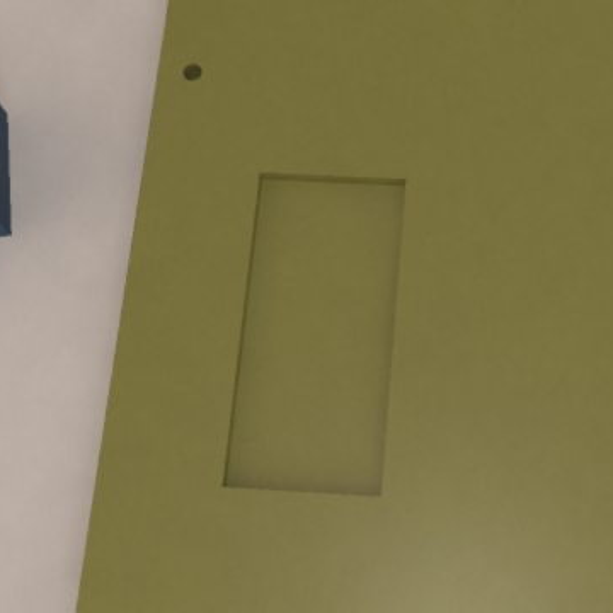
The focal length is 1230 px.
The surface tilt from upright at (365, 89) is 90 deg.
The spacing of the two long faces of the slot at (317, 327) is 3.3 cm.
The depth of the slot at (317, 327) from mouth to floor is 0.4 cm.
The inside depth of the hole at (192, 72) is 0.5 cm.
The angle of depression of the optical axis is 70 deg.
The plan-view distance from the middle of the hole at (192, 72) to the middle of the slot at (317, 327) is 6.9 cm.
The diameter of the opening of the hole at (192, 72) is 0.4 cm.
